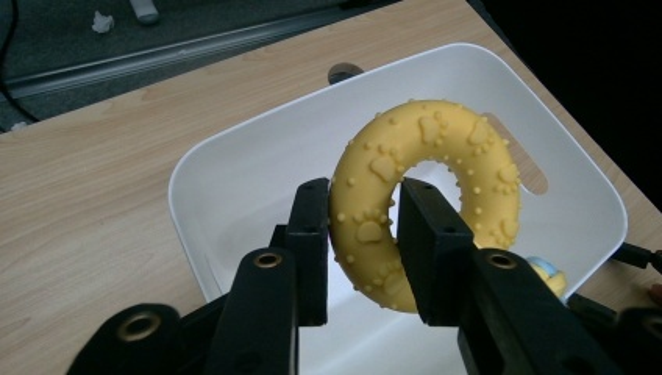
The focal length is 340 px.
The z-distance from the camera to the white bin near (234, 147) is 0.214m.
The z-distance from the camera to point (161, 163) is 0.336m.
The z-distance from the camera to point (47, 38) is 1.061m.
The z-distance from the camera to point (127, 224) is 0.309m.
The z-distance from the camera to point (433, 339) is 0.316m.
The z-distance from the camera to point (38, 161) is 0.316m.
